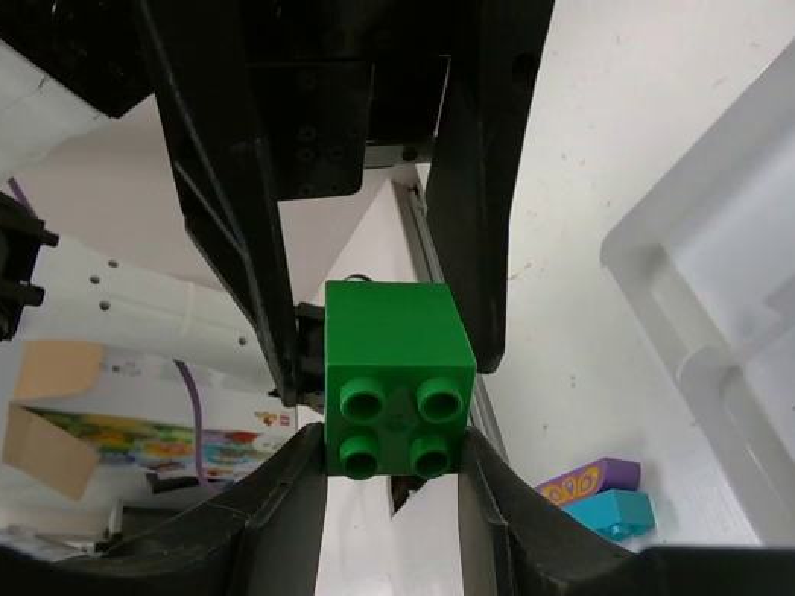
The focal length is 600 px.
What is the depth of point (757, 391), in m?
0.308
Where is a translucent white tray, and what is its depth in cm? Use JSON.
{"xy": [748, 265], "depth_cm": 32.9}
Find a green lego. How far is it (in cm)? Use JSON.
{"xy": [400, 368], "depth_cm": 12.2}
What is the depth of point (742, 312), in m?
0.326
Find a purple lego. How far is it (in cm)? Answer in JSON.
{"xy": [604, 475], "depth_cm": 34.7}
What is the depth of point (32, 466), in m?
0.779
